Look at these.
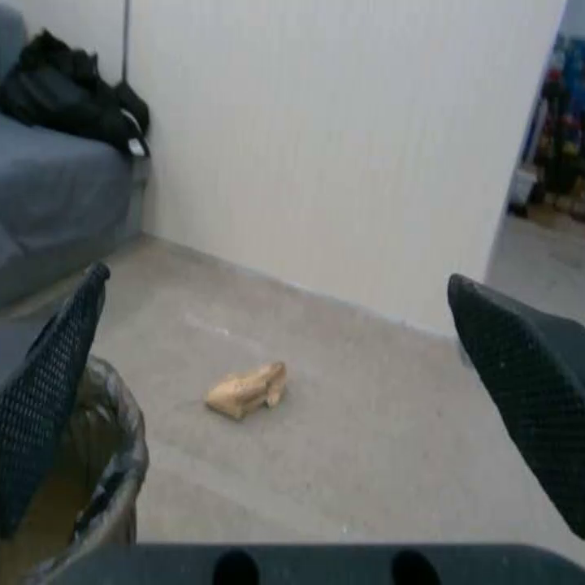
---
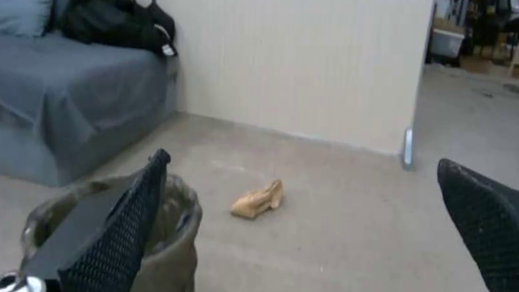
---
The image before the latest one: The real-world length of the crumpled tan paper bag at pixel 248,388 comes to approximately 19 centimeters.
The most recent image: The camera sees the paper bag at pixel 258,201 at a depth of 103 centimeters.
